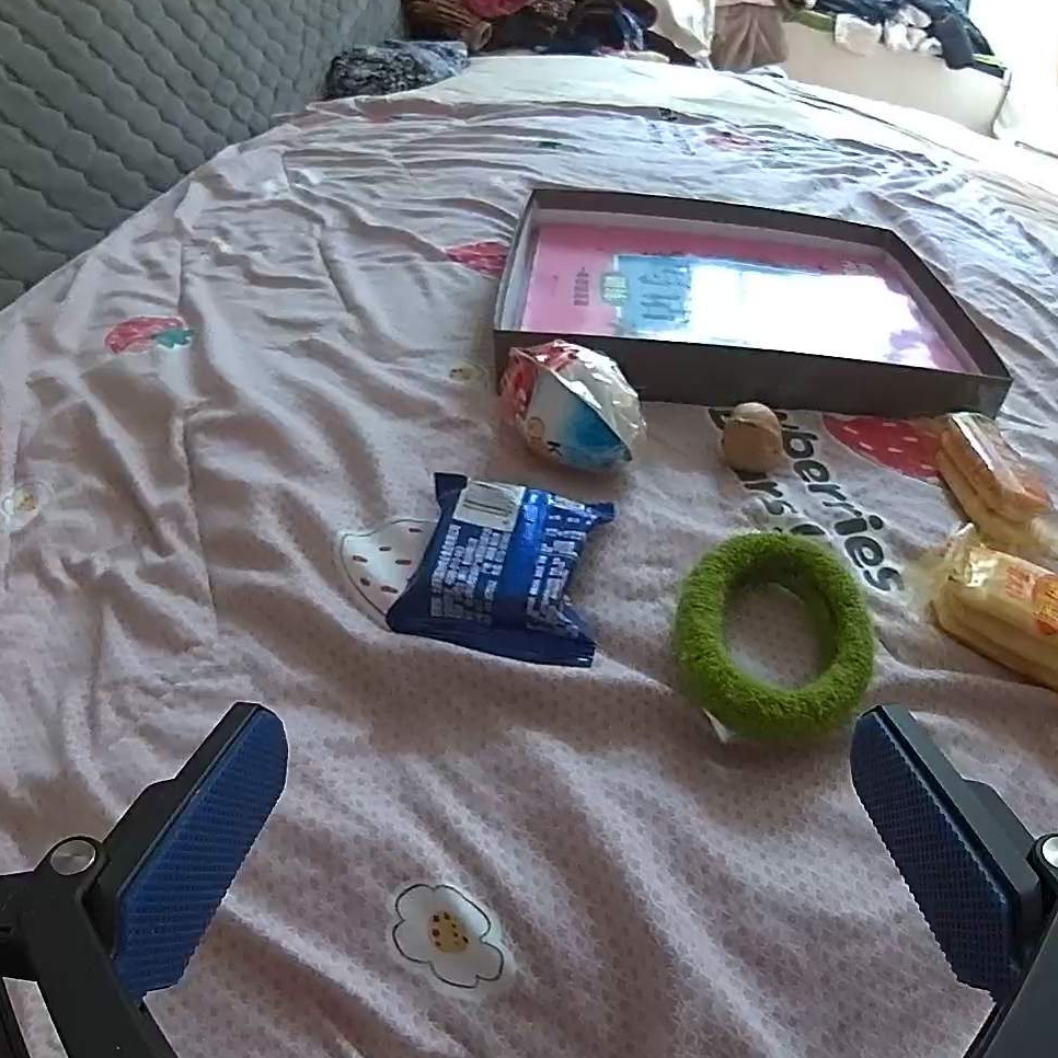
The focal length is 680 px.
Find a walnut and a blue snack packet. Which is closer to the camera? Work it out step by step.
Walnut: pixel (749, 432), depth ≈ 30.0 cm
Blue snack packet: pixel (504, 567), depth ≈ 22.7 cm
Depths: 22.7 < 30.0
Closer: blue snack packet
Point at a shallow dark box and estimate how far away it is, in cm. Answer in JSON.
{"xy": [985, 393], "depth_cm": 33.8}
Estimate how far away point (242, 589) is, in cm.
23.0
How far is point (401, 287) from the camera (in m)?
0.425
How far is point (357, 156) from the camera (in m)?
0.623
